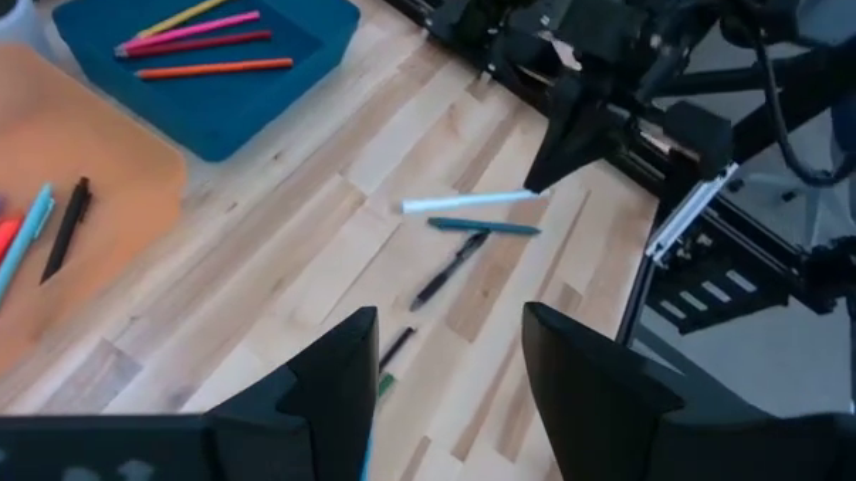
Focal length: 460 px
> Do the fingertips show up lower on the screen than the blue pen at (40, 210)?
yes
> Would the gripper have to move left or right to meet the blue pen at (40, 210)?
left
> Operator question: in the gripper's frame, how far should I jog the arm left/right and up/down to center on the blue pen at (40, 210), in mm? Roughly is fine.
316 millimetres to the left, 47 millimetres down
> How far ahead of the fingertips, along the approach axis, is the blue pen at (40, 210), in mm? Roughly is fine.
approx. 268 millimetres
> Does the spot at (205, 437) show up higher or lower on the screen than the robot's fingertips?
lower
